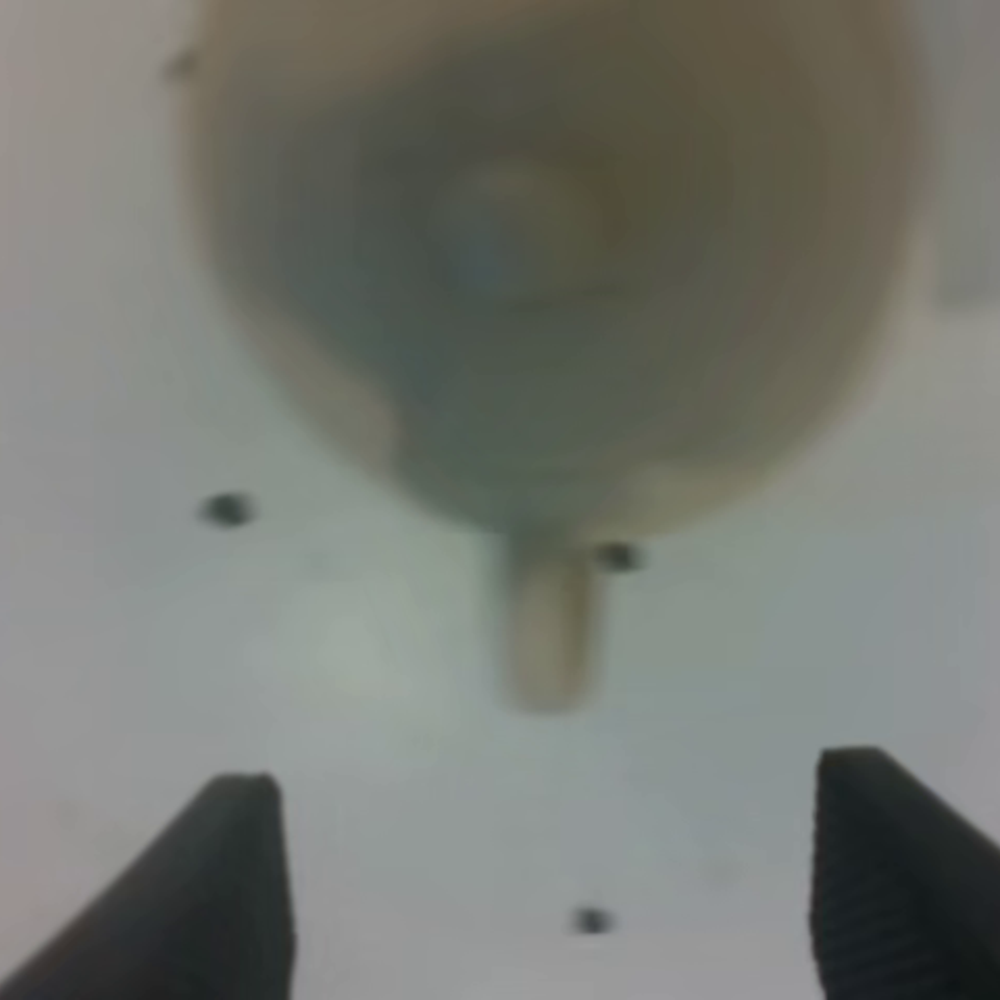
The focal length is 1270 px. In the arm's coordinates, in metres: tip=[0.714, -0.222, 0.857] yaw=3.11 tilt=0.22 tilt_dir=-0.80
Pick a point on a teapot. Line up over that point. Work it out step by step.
Teapot: pixel (546, 251)
Spot straight below the gripper: (591, 524)
Error right in the picture ≈ -0.010 m
Error up in the picture ≈ 0.048 m
Picture right, in the arm's axes = (cos(yaw), sin(yaw)) = (cos(3.11), sin(3.11)) = (-1.000, 0.032)
Picture up, in the arm's axes = (-sin(yaw), cos(yaw)) = (-0.032, -1.000)
Move = error right * picture right + error up * picture up = -0.010 * (-1.000, 0.032) + 0.048 * (-0.032, -1.000) = (0.008, -0.048) m
Target = tip + move = (0.714, -0.222) + (0.008, -0.048) = (0.722, -0.270) m
Distance to move = sqrt(0.008^2 + (-0.048)^2) = 0.049 m
Already lined up (within 0.02 m)? 0.049 >= 0.02, so no
